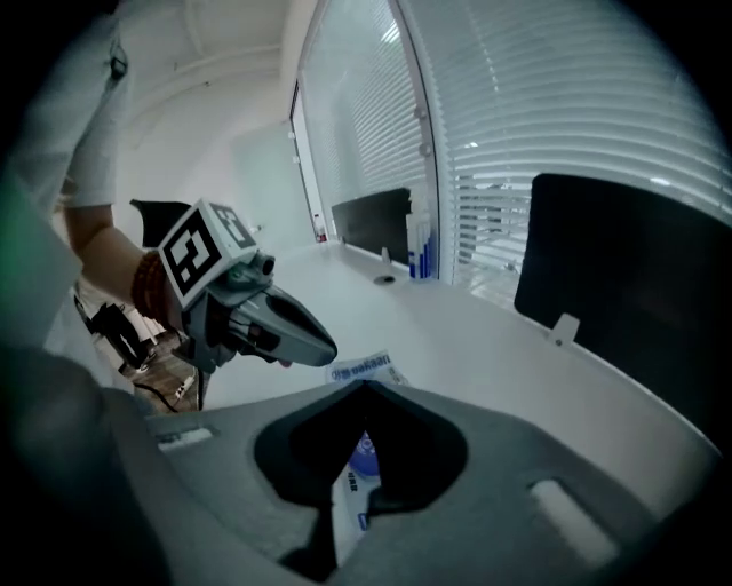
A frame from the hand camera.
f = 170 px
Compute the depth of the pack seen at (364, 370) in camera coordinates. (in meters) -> 0.243 m, roughly.
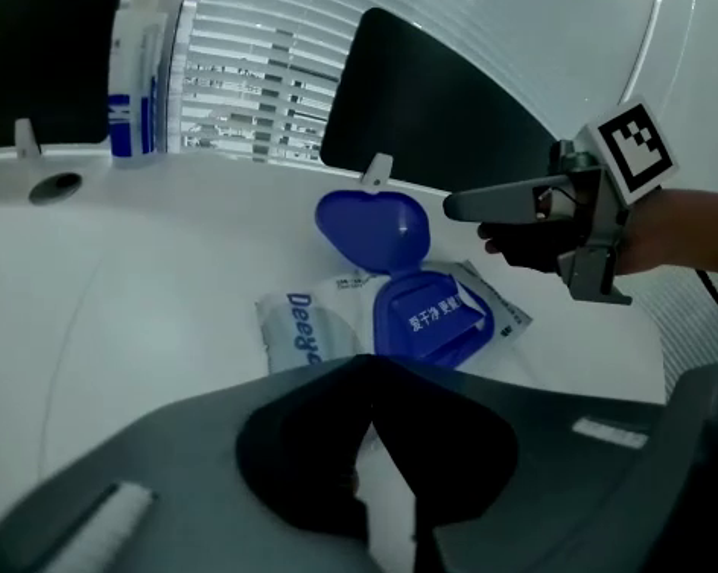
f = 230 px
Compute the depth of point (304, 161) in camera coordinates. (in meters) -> 0.320 m, roughly.
